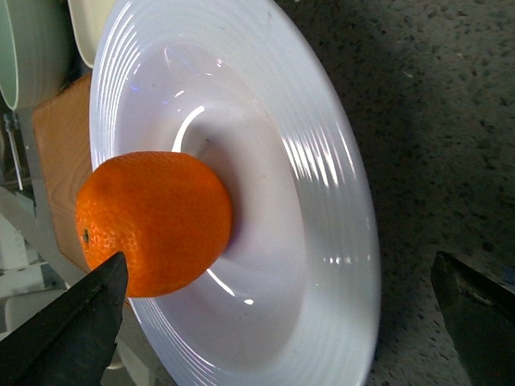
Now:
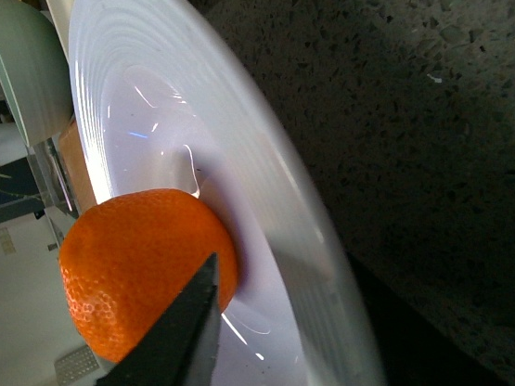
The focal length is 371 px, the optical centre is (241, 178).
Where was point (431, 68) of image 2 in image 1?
[406, 67]
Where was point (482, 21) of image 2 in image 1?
[440, 41]
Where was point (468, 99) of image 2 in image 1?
[427, 89]
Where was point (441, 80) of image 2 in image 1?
[411, 75]
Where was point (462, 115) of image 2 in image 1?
[422, 99]
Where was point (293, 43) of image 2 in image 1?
[310, 41]
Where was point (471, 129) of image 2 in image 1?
[427, 109]
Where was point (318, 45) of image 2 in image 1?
[329, 45]
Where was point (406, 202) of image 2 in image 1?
[378, 160]
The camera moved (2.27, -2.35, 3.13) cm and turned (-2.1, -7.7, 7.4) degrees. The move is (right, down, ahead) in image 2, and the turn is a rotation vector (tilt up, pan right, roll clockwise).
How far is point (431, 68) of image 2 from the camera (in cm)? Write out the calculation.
Same point in image 1: (406, 67)
Lens distortion: small
With the camera's turn undone = (406, 67) rotated by (2.1, 7.7, -7.4) degrees = (454, 18)
Shift in y = 18 - 68 = -50 px
Pixels from centre = 18 - 178 = -160 px
Depth = (focal length · move down - pixels from centre · move ahead) / shift = (371 · (-2.35) - (-160) · 3.13) / (-50) = (-871.85 - (-500.8)) / (-50) = -371.05 / (-50) = 7.4 cm
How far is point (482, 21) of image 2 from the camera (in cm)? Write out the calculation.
Same point in image 1: (440, 41)
Lens distortion: small
With the camera's turn undone = (440, 41) rotated by (2.1, 7.7, -7.4) degrees = (490, -18)
Shift in y = -18 - 21 = -39 px
Pixels from centre = -18 - 178 = -196 px
Depth = (focal length · move down - pixels from centre · move ahead) / shift = (371 · (-2.35) - (-196) · 3.13) / (-39) = (-871.85 - (-613.48)) / (-39) = -258.37 / (-39) = 6.6 cm
